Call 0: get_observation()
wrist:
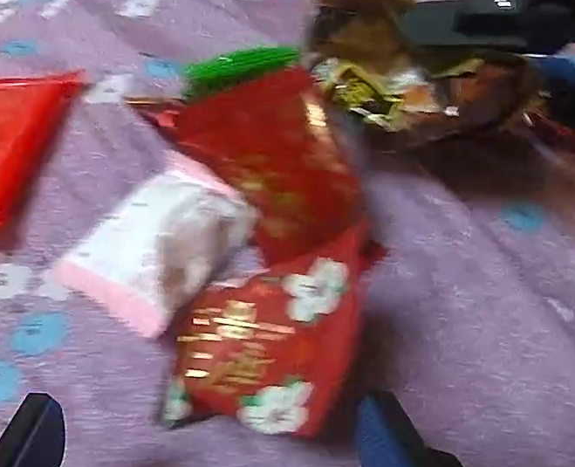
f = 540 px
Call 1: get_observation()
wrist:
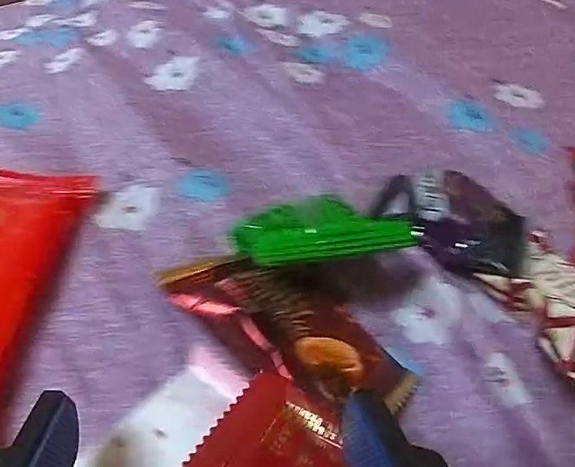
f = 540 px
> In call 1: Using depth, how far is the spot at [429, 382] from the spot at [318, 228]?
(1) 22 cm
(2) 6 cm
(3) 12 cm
2
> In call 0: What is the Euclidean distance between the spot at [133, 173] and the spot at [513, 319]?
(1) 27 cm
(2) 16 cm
2
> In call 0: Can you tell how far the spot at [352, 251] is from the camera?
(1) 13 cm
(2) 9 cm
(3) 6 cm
1
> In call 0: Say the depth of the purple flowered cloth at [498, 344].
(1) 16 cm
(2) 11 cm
1
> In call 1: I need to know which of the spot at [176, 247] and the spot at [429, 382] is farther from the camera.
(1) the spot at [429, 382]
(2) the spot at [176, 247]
2
